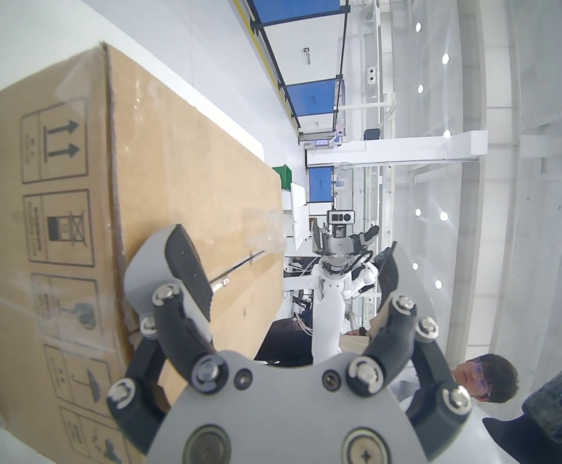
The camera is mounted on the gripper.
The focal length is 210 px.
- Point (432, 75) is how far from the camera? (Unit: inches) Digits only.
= 174.5
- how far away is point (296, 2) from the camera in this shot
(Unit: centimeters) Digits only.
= 213.6
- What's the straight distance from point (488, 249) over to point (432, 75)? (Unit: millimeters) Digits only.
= 3984
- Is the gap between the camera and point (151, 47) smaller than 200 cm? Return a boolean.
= True
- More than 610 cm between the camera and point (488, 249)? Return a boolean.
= False
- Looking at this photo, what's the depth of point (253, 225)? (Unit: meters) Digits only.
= 0.247
